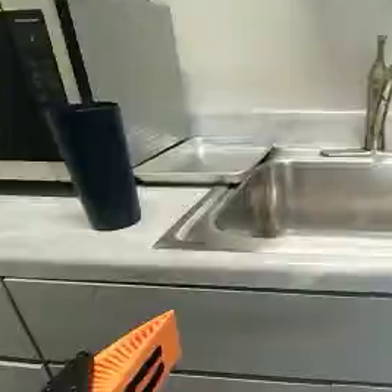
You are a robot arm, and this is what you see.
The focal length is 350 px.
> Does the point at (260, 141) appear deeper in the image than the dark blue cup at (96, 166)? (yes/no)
Yes.
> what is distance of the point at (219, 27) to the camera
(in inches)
The depth is 36.6 inches.
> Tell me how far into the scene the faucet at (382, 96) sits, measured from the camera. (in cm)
68.3 centimetres.
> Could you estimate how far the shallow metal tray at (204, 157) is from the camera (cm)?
The depth is 81.9 centimetres.
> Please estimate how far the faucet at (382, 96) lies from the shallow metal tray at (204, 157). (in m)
My estimate is 0.402 metres.
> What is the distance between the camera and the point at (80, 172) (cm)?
It's 53.7 centimetres away.
